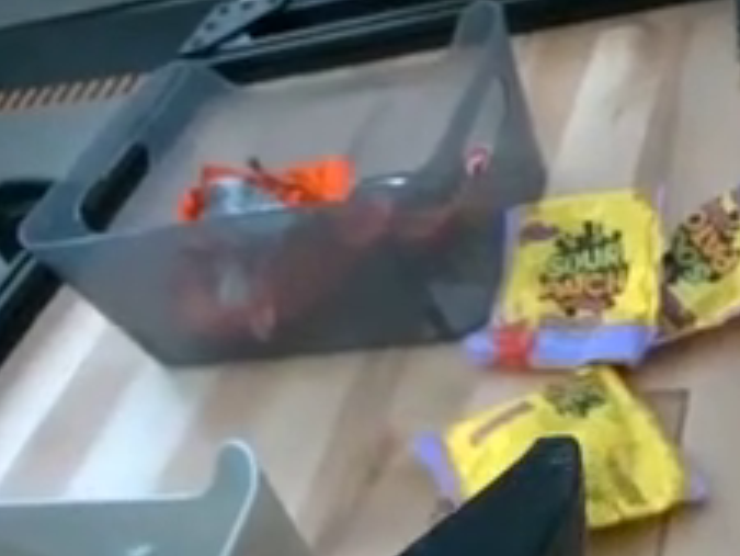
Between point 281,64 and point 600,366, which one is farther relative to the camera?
point 281,64

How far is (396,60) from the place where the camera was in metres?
0.649

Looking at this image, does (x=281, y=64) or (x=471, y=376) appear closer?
(x=471, y=376)

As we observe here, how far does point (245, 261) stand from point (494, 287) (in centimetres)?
9.8

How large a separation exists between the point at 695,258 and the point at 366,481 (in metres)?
0.147

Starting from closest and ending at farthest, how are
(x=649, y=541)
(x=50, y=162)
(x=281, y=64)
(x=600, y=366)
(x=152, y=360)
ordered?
(x=649, y=541)
(x=600, y=366)
(x=152, y=360)
(x=281, y=64)
(x=50, y=162)

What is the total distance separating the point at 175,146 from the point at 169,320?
11.5 centimetres

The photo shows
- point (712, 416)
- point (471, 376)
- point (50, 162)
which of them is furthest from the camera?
point (50, 162)

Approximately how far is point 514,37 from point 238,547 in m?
0.405

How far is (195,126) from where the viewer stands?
56.9cm

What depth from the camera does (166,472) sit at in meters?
0.459

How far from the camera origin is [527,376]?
1.320 feet

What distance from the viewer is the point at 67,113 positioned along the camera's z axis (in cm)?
325.6

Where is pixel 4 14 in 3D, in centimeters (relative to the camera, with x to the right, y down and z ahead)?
(-125.8, -93.7, 421.2)

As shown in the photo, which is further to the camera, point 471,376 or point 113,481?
point 113,481

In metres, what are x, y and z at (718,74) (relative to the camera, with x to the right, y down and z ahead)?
(0.168, -0.100, 0.499)

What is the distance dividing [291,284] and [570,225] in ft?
0.372

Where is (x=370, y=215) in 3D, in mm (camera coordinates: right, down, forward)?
(2, -23, 403)

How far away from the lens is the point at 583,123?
518mm

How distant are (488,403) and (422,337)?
0.050 meters

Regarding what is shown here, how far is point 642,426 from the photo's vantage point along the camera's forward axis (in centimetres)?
35.2

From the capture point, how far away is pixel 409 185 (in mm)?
393

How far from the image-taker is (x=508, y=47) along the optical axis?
1.511 feet
